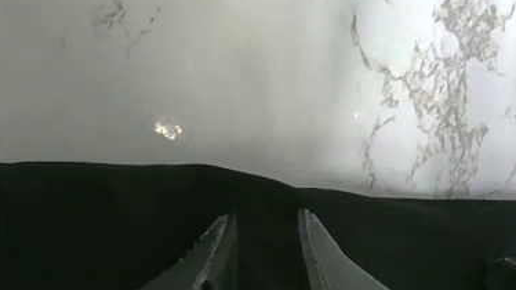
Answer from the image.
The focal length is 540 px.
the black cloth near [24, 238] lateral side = left
